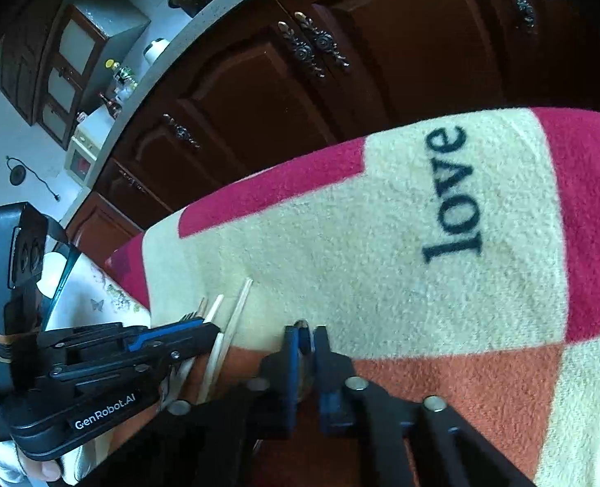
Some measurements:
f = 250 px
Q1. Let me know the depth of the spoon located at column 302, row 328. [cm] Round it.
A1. That's 12 cm.

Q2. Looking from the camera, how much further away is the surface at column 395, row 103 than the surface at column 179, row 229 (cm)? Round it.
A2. About 22 cm.

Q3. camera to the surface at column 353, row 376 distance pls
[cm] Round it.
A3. Its depth is about 8 cm.

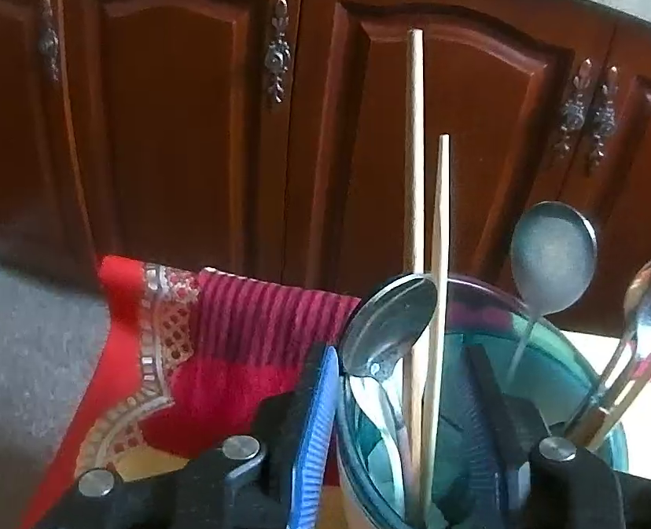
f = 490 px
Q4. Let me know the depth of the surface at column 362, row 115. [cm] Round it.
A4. That's 63 cm.

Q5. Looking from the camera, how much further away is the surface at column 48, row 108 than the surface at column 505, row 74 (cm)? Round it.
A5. About 17 cm.

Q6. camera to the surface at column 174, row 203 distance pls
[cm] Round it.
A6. Its depth is about 79 cm.

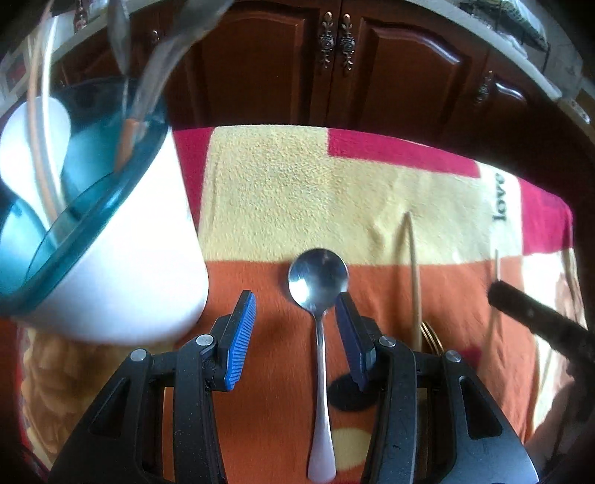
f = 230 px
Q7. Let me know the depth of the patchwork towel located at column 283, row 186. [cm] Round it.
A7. That's 17 cm.

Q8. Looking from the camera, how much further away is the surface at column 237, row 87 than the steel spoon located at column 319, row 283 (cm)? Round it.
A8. About 30 cm.

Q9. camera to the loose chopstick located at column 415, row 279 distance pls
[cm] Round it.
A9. Its depth is about 16 cm.

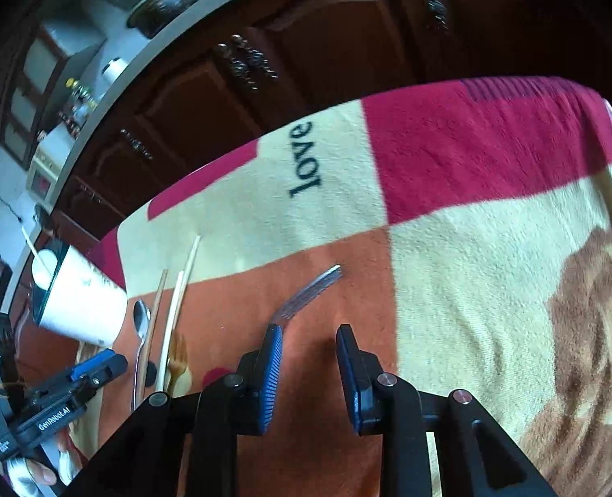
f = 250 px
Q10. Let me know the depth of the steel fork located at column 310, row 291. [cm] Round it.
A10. That's 15 cm.

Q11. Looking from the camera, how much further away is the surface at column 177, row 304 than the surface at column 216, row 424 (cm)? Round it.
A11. About 14 cm.

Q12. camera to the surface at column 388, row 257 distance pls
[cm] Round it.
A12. Its depth is about 14 cm.

